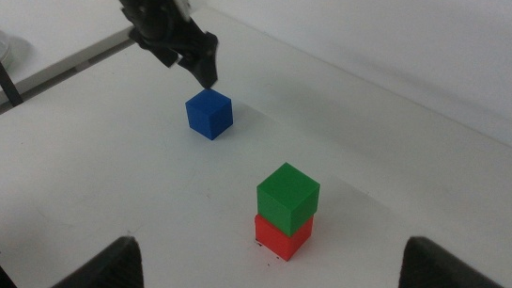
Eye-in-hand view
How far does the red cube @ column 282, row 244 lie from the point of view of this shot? 500 millimeters
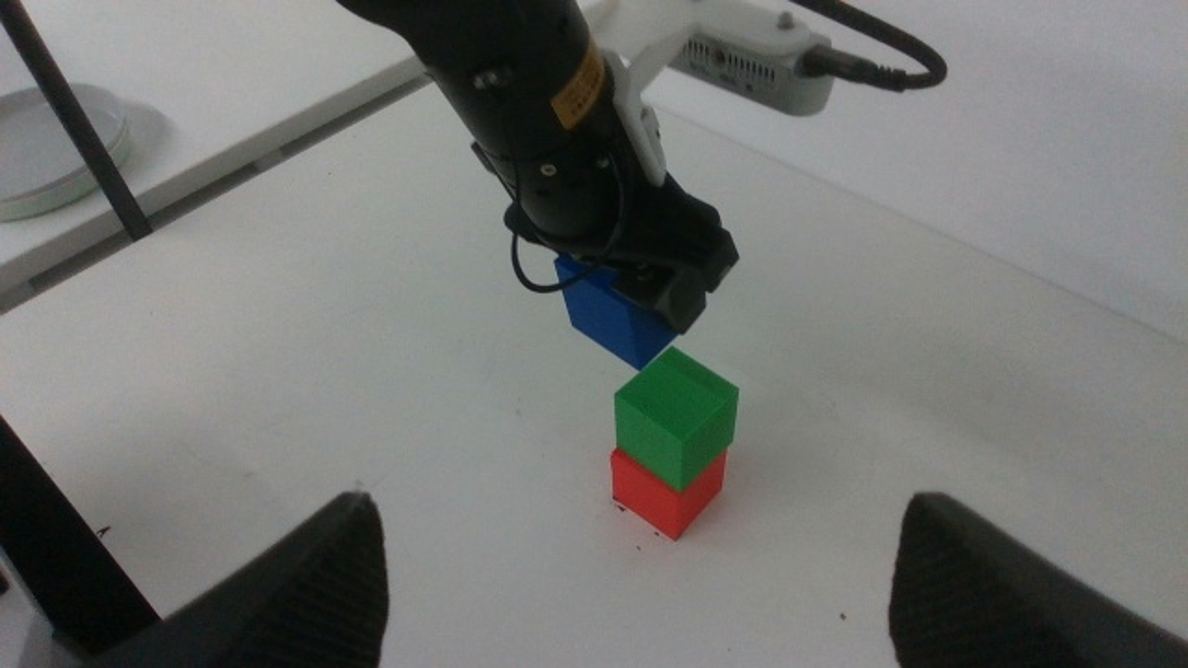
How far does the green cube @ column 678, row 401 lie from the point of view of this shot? 455 millimeters
